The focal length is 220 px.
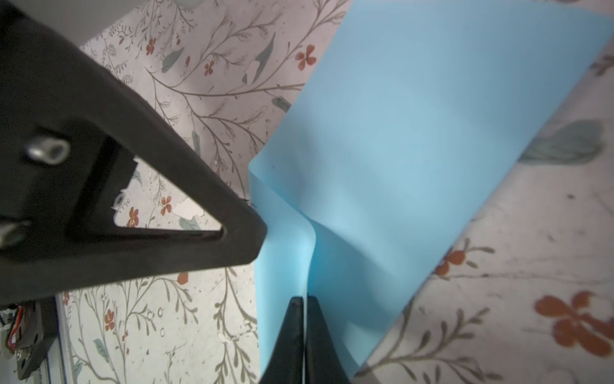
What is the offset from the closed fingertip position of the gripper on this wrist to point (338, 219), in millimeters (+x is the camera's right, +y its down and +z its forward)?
(16, -37, 4)

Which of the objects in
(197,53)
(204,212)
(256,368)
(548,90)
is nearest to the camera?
(548,90)

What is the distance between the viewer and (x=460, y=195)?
79mm

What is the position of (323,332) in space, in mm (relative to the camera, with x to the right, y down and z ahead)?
(6, 45, 71)

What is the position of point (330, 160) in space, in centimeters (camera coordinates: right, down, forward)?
(1.2, -1.2, 10.5)

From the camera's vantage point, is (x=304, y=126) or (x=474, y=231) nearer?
(x=474, y=231)

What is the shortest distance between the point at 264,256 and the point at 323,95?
0.085 metres

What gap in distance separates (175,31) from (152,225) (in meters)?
0.166

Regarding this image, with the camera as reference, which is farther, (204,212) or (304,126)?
(204,212)

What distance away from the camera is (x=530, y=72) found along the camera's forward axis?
7.5cm

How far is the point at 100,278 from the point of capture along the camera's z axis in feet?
0.197

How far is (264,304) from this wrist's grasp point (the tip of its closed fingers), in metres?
0.025

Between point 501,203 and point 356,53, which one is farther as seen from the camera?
point 356,53

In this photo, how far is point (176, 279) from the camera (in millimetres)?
144

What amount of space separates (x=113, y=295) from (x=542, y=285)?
26.4cm

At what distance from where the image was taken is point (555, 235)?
0.067m

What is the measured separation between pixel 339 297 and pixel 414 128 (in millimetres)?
74

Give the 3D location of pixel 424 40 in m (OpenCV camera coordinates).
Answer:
(0.051, -0.059, 0.092)

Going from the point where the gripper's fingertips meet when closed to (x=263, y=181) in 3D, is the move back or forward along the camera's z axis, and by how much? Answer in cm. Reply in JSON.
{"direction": "forward", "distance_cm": 2.8}

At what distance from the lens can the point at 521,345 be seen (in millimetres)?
67

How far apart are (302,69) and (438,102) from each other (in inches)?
2.89

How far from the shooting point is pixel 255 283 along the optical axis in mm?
113

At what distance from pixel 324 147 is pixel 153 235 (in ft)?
0.261

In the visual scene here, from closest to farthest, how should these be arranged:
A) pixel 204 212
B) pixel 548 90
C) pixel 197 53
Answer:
pixel 548 90 < pixel 204 212 < pixel 197 53

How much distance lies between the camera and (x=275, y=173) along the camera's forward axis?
0.120 metres

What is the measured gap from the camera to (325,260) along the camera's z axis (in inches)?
3.89

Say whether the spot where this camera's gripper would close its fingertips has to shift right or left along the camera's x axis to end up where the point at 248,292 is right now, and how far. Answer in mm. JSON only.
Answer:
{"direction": "left", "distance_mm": 30}
